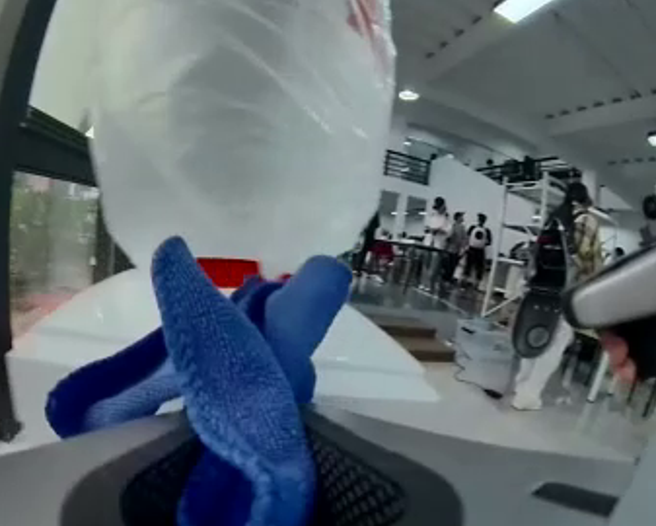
- true distance the cloth at (230, 406) to the bottle at (250, 37): 160 millimetres.
- Euclidean distance point (238, 437) to point (479, 336): 3322 millimetres.
- camera-to-cloth at (230, 406) distance: 75 millimetres.
